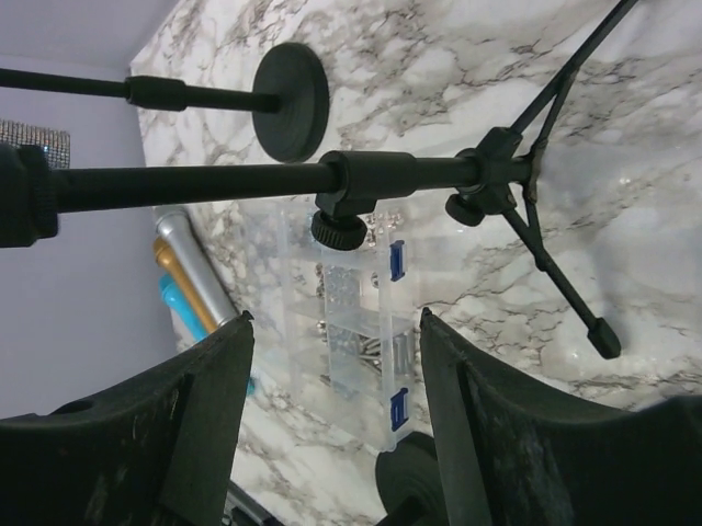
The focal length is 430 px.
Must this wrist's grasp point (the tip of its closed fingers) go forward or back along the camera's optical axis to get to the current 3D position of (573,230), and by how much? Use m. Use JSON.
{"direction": "forward", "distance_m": 0.098}

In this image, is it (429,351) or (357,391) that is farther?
(357,391)

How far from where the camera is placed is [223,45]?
49.2 cm

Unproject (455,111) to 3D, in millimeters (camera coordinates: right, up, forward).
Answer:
(69, 104, 289)

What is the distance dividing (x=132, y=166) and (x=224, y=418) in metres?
0.787

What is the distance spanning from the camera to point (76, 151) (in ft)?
2.341

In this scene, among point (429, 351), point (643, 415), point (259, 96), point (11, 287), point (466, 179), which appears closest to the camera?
point (643, 415)

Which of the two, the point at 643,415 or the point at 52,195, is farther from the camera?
the point at 52,195

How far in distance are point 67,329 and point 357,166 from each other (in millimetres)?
747

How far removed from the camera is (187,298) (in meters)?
0.612

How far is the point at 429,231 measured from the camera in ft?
1.057

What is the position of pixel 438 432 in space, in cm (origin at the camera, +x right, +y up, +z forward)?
(2.2, -4.3, 11.1)

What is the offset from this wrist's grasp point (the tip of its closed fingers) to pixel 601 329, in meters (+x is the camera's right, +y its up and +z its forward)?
(0.140, -0.015, 0.083)

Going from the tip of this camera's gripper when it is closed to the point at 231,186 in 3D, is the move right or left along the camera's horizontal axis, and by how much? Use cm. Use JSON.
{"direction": "left", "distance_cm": 3.0}

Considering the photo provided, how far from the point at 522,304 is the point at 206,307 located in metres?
0.430

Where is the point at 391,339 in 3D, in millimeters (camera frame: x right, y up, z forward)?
(28, -55, 324)

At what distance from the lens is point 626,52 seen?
0.213 m

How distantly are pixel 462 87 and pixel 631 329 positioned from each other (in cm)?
17.9

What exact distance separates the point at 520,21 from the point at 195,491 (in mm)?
279

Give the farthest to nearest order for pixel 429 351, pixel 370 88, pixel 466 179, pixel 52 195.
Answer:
pixel 370 88
pixel 466 179
pixel 429 351
pixel 52 195

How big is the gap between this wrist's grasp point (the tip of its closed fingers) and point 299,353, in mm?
346

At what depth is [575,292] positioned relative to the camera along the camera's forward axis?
23.1cm

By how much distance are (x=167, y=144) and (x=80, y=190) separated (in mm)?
624

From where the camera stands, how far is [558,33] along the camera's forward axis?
0.234m

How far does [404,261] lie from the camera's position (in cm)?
31.5

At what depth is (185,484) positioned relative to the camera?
8.5 centimetres

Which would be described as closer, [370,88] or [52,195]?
[52,195]
